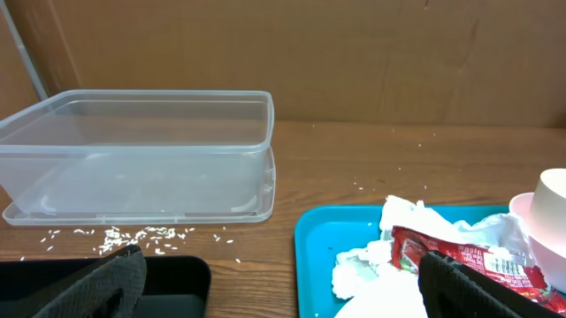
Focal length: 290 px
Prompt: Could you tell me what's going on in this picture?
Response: A clear plastic tub sits on a brown wooden surface beside a blue tray holding crumpled white material and a red wrapper, with a black container and scattered pale bits in front and dark gripper fingers at the bottom edge.

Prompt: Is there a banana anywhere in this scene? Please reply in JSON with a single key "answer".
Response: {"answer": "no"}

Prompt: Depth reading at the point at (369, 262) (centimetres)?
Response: ~29.5 centimeters

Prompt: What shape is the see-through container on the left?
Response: Rectangular with rounded corners

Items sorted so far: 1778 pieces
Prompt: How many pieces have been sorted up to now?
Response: So far, 1778 pieces have been sorted.

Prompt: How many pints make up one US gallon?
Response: One US gallon is made up of eight US pints.

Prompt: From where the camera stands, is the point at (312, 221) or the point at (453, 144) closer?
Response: The point at (312, 221)

